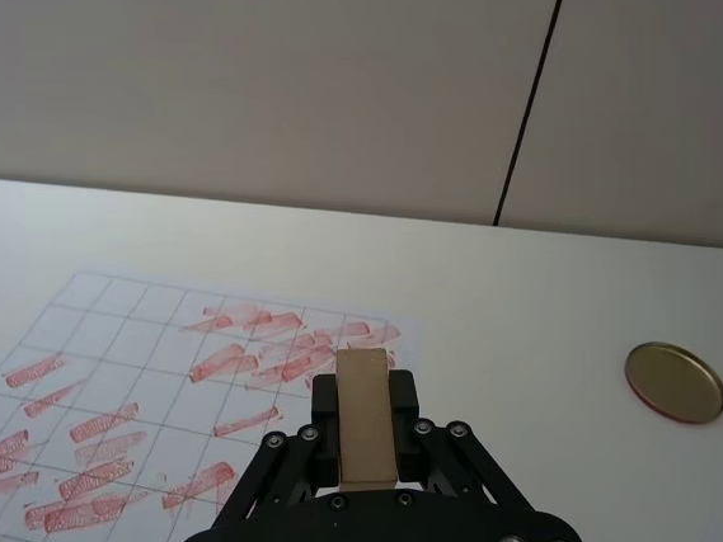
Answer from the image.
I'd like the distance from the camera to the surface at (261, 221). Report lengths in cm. Close to 47.6 centimetres.
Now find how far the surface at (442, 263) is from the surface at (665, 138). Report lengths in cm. Somewhere around 21.6 centimetres.
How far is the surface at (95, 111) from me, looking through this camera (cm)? That's 45.5 centimetres.
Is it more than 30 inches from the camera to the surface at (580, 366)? no
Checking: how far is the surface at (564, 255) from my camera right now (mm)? The surface at (564, 255) sits about 471 millimetres away.
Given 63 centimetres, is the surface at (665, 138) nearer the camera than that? yes
